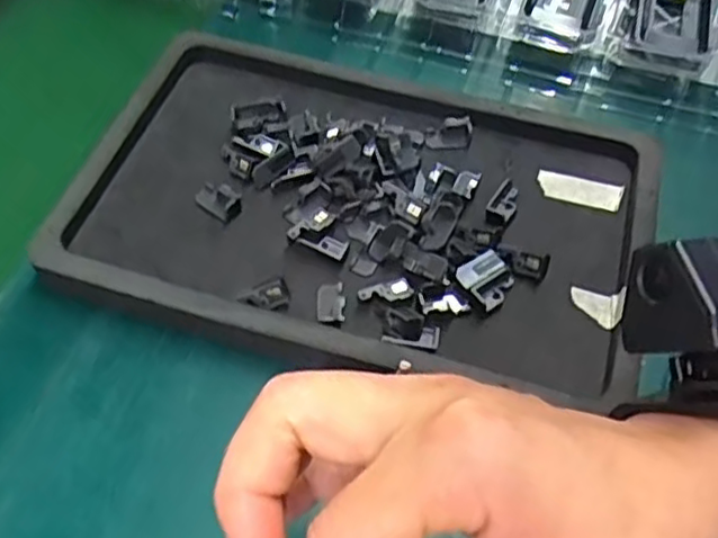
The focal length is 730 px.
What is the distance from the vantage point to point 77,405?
28.3cm

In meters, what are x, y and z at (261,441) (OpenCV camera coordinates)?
(-0.023, 0.041, 0.174)

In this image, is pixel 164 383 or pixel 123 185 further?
pixel 123 185

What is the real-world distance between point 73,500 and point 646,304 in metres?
0.21

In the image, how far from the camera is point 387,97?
1.168 ft

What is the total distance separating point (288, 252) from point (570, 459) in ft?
0.57

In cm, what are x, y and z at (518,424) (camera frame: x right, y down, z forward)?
(3.6, 3.5, 16.3)

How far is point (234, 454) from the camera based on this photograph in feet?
0.58

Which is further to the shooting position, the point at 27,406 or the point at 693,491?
the point at 27,406

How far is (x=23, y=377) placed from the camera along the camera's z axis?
288 millimetres

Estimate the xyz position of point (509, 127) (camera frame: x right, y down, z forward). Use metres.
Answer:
(0.072, -0.068, 0.350)

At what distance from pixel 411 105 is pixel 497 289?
108 millimetres

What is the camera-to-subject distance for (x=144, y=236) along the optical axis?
31.7 centimetres

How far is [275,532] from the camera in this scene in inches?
6.92

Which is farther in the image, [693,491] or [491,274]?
[491,274]

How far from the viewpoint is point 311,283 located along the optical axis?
0.30m

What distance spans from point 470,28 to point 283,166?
0.14 meters

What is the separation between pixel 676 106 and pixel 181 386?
28.0 centimetres

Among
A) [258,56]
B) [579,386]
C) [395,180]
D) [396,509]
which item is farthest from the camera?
[258,56]

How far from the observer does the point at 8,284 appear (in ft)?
1.04

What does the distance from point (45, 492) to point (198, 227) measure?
4.80 inches

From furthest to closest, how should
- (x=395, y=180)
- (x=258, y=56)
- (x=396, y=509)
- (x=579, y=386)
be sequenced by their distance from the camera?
(x=258, y=56) → (x=395, y=180) → (x=579, y=386) → (x=396, y=509)

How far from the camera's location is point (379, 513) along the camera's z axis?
0.16 m
